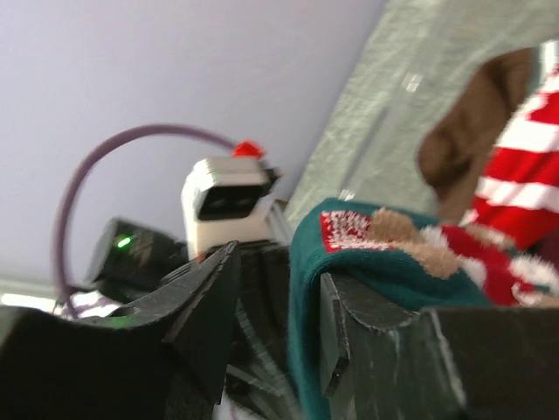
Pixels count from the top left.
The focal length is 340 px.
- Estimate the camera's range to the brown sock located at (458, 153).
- 11.9 in
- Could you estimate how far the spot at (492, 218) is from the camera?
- 7.7 in
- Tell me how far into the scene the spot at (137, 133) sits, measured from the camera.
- 23.2 in
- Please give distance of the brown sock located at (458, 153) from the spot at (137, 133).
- 20.0 in
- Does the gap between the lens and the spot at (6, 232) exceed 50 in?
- No
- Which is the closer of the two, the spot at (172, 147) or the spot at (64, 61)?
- The spot at (64, 61)
